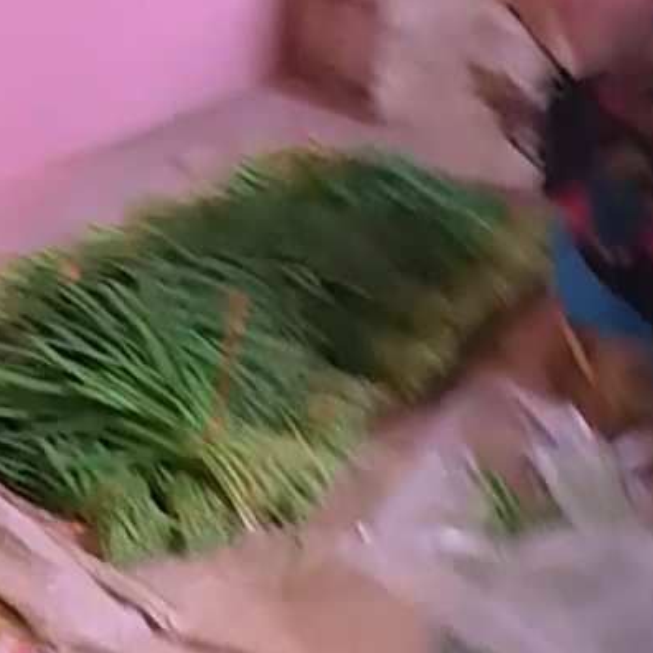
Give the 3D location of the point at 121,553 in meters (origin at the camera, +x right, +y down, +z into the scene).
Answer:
(-0.236, 0.260, 1.143)

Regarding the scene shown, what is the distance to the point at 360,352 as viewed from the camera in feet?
5.149

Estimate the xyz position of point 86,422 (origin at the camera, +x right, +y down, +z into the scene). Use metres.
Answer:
(-0.298, 0.120, 1.239)

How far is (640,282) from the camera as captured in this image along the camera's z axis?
130.6 centimetres

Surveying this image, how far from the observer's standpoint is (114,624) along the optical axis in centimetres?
106.5

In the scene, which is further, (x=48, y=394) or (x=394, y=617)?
(x=48, y=394)

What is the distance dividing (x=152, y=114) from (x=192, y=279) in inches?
18.26

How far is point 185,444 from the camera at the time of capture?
1219 mm

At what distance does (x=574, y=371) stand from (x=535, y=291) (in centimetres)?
23.9

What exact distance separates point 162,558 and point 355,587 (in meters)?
0.230

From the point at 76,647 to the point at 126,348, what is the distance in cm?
41.2

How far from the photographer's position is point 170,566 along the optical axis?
1148mm

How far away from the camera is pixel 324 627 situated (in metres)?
1.066

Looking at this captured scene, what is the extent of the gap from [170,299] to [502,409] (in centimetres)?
51.0

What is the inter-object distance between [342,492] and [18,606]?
408mm

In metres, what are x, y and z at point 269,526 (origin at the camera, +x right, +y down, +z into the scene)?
(-0.068, 0.240, 1.202)

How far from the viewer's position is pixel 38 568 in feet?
3.647

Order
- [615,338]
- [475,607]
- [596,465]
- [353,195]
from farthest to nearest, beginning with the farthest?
[353,195] → [615,338] → [596,465] → [475,607]

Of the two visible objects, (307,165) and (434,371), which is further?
(307,165)

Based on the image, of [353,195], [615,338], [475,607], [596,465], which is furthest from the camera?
[353,195]

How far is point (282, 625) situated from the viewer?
107.3cm

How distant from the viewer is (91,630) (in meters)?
1.057
